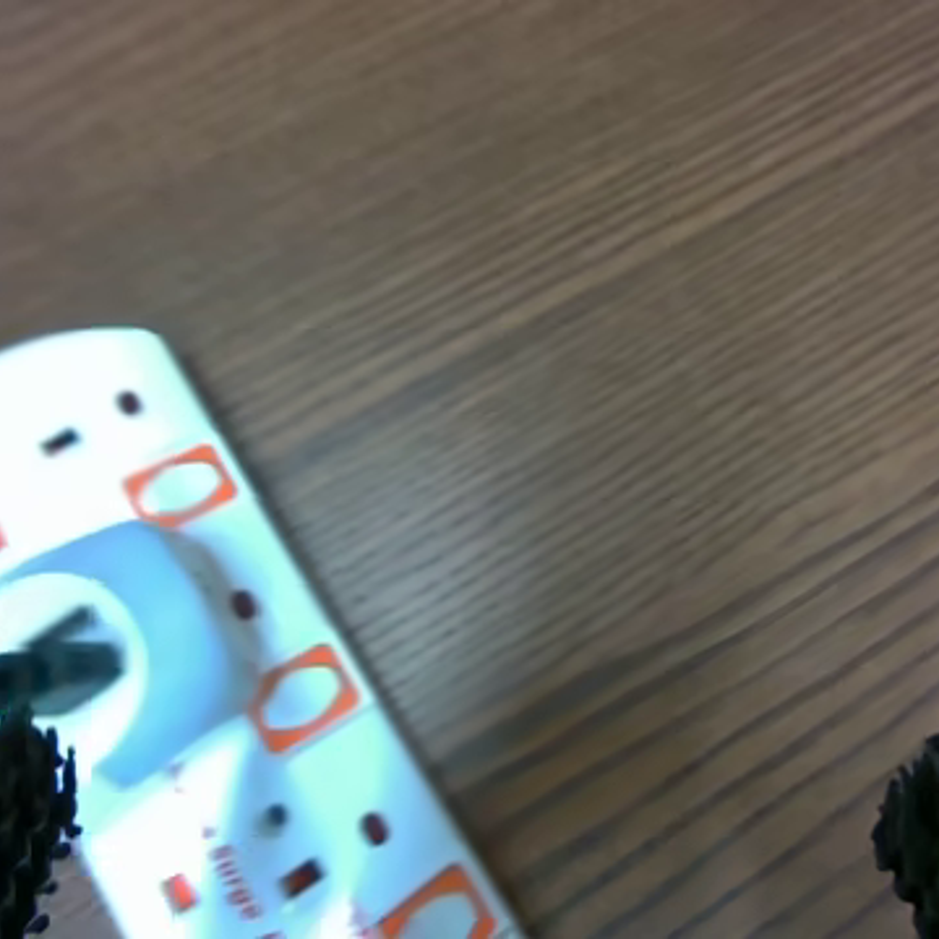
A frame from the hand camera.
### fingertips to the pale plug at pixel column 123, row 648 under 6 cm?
No.

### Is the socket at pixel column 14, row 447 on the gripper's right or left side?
Left.

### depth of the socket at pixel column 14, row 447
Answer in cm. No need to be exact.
Approx. 19 cm.

